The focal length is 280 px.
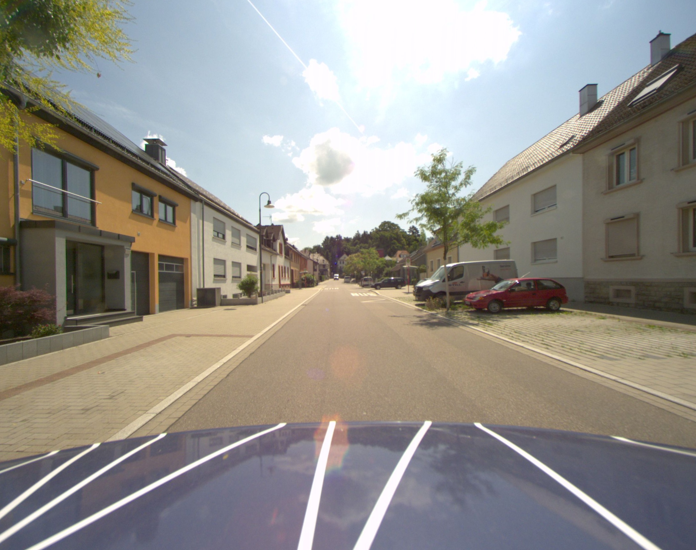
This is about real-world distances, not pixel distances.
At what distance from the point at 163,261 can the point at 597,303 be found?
2038cm

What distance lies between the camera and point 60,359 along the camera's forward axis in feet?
18.3

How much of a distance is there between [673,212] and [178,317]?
19.5 meters

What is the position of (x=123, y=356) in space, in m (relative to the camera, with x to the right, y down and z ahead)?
(-4.92, 1.78, 5.85)

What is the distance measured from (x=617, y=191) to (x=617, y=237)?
6.44 ft

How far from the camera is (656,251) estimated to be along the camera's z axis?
35.9ft

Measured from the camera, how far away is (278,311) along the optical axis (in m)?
14.4

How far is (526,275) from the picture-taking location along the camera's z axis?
1793 centimetres

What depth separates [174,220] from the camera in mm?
14552

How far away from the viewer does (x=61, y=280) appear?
744 cm

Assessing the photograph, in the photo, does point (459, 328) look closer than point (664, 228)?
Yes

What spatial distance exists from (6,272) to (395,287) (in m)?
33.6

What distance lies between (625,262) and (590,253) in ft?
5.83

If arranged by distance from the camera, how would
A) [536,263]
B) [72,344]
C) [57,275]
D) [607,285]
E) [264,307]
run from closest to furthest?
1. [72,344]
2. [57,275]
3. [607,285]
4. [264,307]
5. [536,263]

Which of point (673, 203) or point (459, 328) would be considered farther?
point (673, 203)

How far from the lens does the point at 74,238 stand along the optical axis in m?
7.88

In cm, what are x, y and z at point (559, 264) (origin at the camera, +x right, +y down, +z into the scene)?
(1096, -51, 1538)

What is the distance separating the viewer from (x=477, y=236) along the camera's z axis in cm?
1268

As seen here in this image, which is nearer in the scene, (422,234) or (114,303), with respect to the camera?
(114,303)

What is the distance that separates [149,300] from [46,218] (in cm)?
548

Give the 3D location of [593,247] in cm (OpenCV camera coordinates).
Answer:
(1106, -124, 1349)

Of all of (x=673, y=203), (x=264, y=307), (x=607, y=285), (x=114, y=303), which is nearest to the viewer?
(x=114, y=303)

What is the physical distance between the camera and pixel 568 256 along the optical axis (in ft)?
48.6
